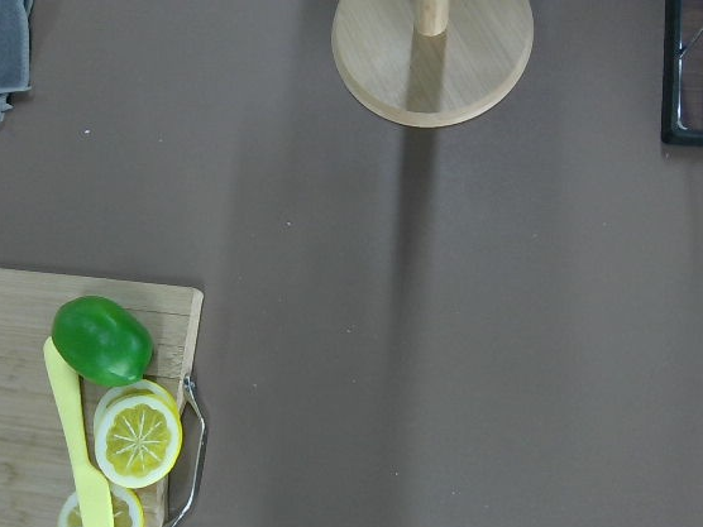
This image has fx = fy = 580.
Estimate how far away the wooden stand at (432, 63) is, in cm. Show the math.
True size ≈ 14.0 cm
Endpoints: (336, 63), (526, 63)
Size in the image = 526 - 336 = 190 px
Distance from the camera = focal length · true size / size in the image = 580 · 14.0 / 190 = 42.7 cm
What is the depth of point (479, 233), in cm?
41.9
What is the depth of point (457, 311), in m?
0.410
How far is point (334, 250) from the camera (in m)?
0.426
